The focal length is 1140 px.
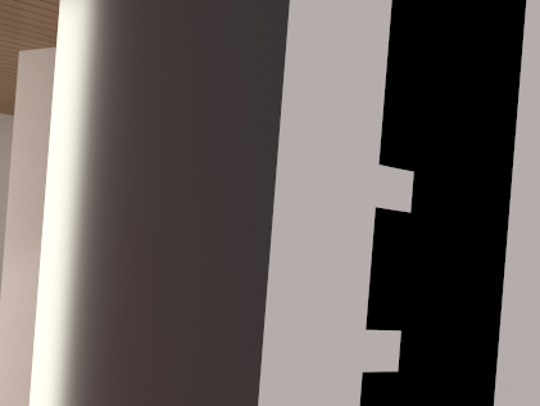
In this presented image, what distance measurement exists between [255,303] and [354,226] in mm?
323

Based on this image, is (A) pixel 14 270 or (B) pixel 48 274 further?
(A) pixel 14 270

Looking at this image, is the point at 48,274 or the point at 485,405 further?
the point at 485,405

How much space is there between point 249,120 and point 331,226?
0.28 meters

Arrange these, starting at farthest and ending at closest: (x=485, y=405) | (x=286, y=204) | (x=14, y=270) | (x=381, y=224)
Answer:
(x=14, y=270), (x=485, y=405), (x=381, y=224), (x=286, y=204)

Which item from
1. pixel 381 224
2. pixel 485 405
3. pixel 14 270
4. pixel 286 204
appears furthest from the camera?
pixel 14 270

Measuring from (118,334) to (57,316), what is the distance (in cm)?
21

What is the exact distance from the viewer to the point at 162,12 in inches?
96.9

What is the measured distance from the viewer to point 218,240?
2.30 meters

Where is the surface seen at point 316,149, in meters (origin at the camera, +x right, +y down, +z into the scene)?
(0.09, -0.11, 2.31)

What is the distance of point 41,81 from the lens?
249 inches

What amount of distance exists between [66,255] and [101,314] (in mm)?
186

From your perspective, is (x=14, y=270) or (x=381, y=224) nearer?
(x=381, y=224)

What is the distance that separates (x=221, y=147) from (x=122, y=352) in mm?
506

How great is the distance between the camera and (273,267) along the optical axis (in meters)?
2.22

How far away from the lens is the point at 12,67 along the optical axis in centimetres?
706

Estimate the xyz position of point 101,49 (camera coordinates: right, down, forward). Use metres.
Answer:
(-0.38, -0.34, 2.58)

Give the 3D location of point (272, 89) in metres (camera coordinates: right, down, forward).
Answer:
(0.00, -0.22, 2.24)

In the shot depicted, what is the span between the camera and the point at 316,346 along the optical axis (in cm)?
233

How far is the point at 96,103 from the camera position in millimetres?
2572

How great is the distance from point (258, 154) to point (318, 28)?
0.93 feet

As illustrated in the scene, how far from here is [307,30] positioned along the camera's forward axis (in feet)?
7.48

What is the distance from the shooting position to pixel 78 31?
2636 millimetres
